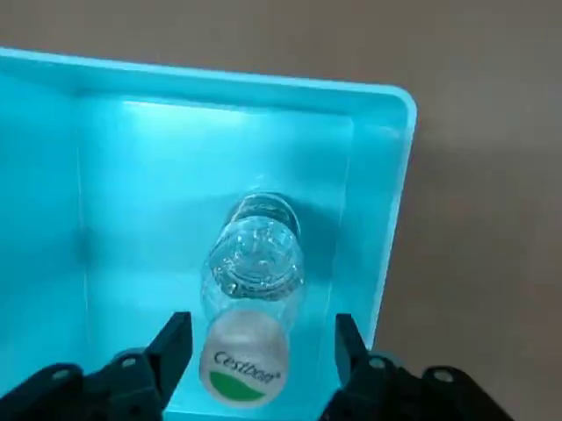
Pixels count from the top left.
Find the distance between the spot at pixel (x=18, y=207) and the camera. Measure in millimeters. Tell me briefly. Approximately 218mm.
Using depth, how far is the spot at pixel (x=97, y=354) from the spot at pixel (x=18, y=207) (millimeters)? Tell me briefly. Best guess: 169mm.
distance from camera to the spot at pixel (x=169, y=350) (millimeters)? Tell me briefly. Approximately 116mm.
Tell me how far into the scene the spot at pixel (x=97, y=354) sits, measured from the camera. Measure in millimeters. Tell me briefly. 317mm from the camera.
I'd like the distance from the camera to the spot at pixel (x=190, y=64). Measure in millimeters. Tell me briefly. The depth is 255mm.
I'd like the distance from the camera to the spot at pixel (x=252, y=290). Measure in millimeters. Tell me briefly. The camera is 150mm from the spot at pixel (x=252, y=290).
how far is the spot at pixel (x=190, y=64) from the spot at pixel (x=20, y=189) in real life
Measure in millimeters. Tell me briefly. Somewhere around 144mm.
